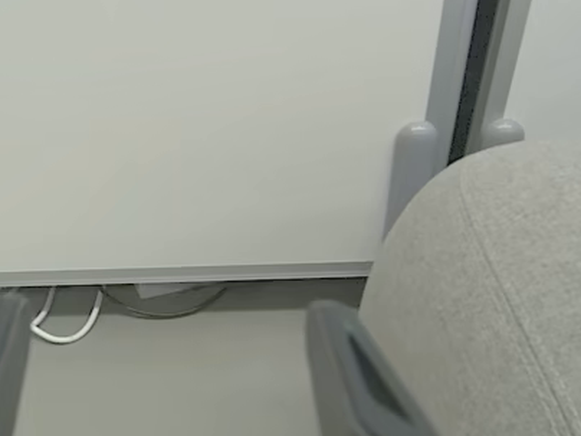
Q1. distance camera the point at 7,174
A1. I'd say 68.8 centimeters.

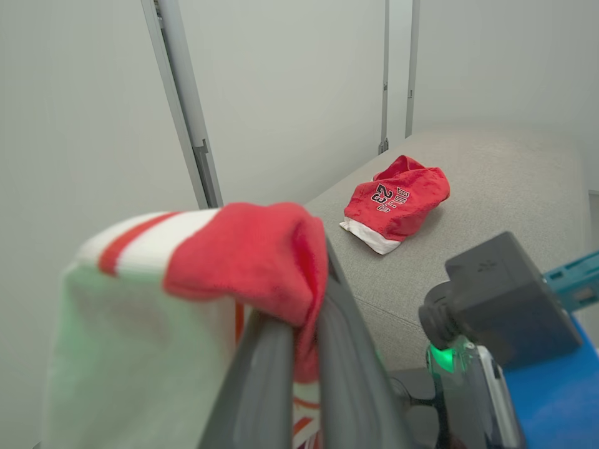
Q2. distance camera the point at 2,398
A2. I'd say 52.5 centimeters.

